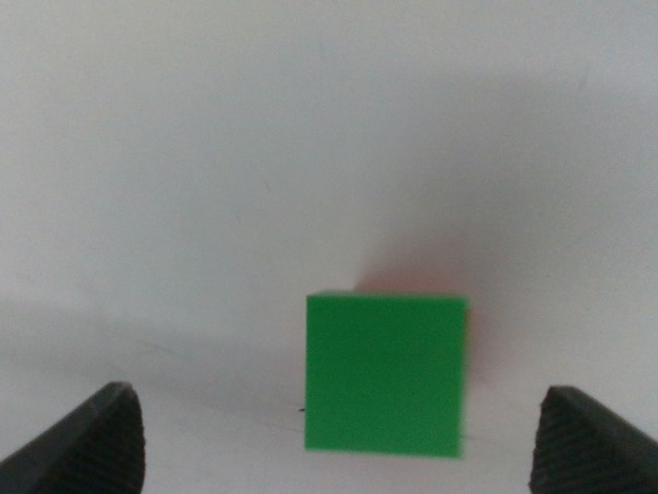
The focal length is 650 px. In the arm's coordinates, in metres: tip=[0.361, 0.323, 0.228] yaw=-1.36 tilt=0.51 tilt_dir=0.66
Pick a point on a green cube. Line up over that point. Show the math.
Green cube: at (385, 372)
Spot straight below the gripper: (394, 383)
Error right in the image ~ -0.003 m
Error up in the image ~ 0.003 m
Image right, in the arm's axes = (cos(yaw), sin(yaw)) = (cos(-1.36), sin(-1.36)) = (0.209, -0.978)
Image up, in the arm's axes = (-sin(yaw), cos(yaw)) = (0.978, 0.209)
Move = error right * image right + error up * image up = -0.003 * (0.209, -0.978) + 0.003 * (0.978, 0.209) = (0.002, 0.004) m
Goal = tip + move = (0.361, 0.323) + (0.002, 0.004) = (0.363, 0.327) m
Distance to move = sqrt(0.002**2 + 0.004**2) = 0.004 m
Already lined up (within 0.02 m)? 0.004 < 0.02, so yes
